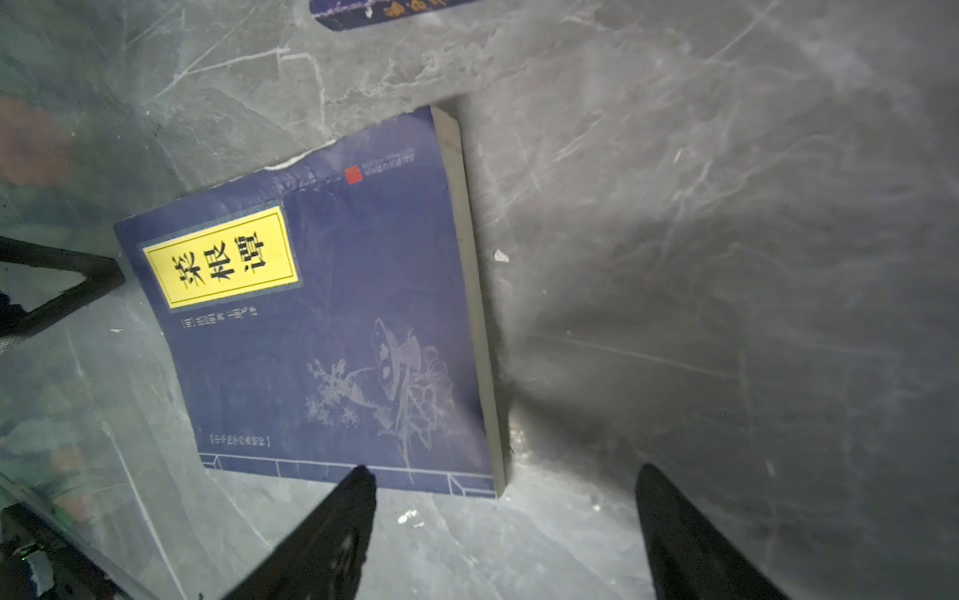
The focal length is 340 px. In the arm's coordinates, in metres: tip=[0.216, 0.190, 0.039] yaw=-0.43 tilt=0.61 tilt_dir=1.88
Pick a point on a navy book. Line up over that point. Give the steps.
Navy book: at (307, 271)
Where the gripper would land: (533, 435)
Offset right in the image ≈ -0.098 m
Offset up in the image ≈ 0.056 m
Image right, in the arm's axes = (cos(yaw), sin(yaw)) = (cos(-0.43), sin(-0.43)) = (0.909, -0.417)
Image up, in the arm's axes = (-sin(yaw), cos(yaw)) = (0.417, 0.909)
Move = offset right × image right + offset up × image up = -0.098 × (0.909, -0.417) + 0.056 × (0.417, 0.909) = (-0.066, 0.092) m
Goal = tip + move = (0.216, 0.190) + (-0.066, 0.092) = (0.150, 0.282) m
Length of the move = √((-0.066)² + 0.092²) = 0.113 m
Lined up already (within 0.02 m)? 0.113 ≥ 0.02, so no
